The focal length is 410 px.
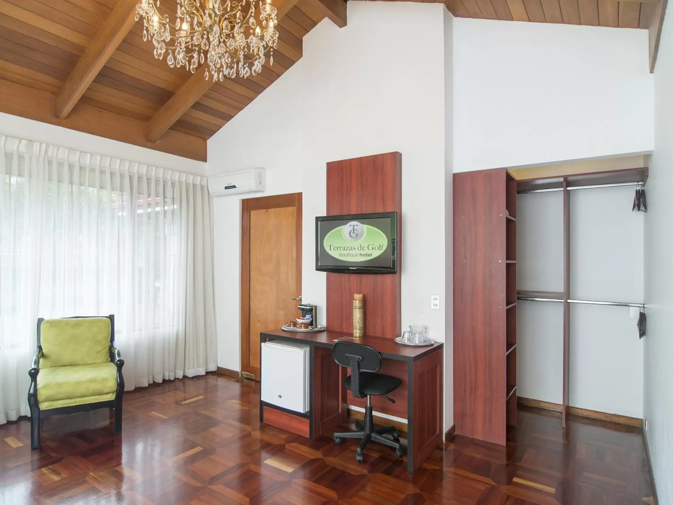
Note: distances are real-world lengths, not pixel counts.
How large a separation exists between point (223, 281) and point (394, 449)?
10.2 feet

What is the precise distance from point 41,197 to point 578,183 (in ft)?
16.3

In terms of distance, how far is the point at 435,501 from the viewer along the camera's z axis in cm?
256

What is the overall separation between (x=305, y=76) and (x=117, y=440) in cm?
386

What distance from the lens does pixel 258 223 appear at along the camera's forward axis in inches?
198

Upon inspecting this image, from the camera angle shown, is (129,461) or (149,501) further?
(129,461)

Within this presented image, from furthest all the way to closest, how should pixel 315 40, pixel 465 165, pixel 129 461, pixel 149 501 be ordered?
pixel 315 40, pixel 465 165, pixel 129 461, pixel 149 501

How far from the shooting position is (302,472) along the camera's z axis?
2879 mm

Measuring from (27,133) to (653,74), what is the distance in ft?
16.9

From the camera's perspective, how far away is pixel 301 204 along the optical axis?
4635mm

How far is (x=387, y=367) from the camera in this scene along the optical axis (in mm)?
3607

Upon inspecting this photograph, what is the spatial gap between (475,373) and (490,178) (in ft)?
5.39

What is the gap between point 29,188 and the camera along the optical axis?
3.77 m

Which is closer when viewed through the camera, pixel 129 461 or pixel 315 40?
pixel 129 461

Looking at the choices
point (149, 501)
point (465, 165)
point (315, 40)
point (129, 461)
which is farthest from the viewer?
point (315, 40)

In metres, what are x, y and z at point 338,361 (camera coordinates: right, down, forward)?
(0.01, 0.83, 3.14)

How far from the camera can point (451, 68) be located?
3.63 m

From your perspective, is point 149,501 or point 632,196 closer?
point 149,501

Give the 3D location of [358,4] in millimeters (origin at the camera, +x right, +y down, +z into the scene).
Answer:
(205, -2382, 3945)

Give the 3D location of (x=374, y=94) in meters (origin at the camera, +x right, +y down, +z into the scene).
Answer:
(0.35, -1.47, 3.83)

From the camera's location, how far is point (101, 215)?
4311mm

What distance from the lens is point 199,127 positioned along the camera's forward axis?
5.22m

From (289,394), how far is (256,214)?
2.36m
